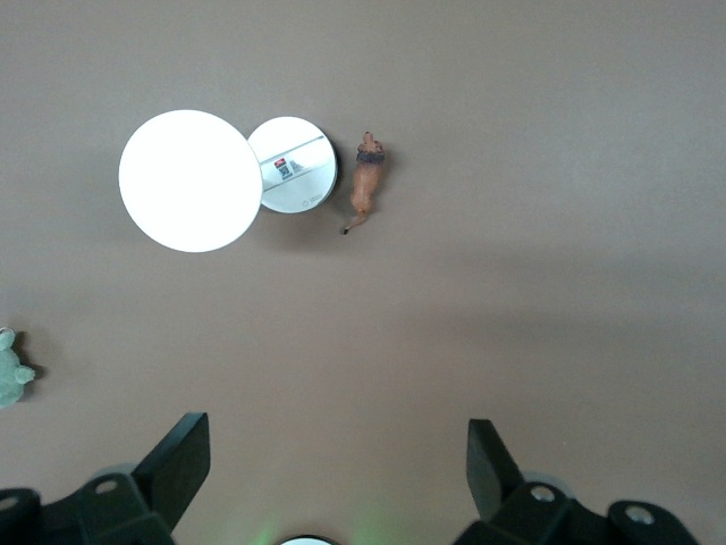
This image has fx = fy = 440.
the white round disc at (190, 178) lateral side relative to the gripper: left
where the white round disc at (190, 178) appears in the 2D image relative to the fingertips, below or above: above
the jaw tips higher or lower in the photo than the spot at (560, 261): lower
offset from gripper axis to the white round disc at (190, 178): left by 14 centimetres / up by 13 centimetres
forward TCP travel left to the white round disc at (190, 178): 22 centimetres
